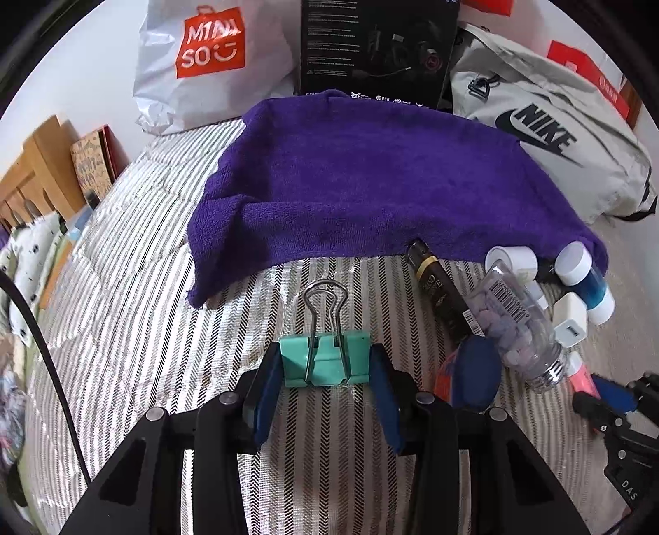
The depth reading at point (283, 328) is 0.13 m.
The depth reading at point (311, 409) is 0.11 m.
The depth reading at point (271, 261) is 0.15 m.
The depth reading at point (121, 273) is 0.15 m.
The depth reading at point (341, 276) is 0.15 m.
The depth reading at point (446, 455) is 0.05 m.
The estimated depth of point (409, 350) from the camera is 0.13 m.
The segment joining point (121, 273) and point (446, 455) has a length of 0.22 m.
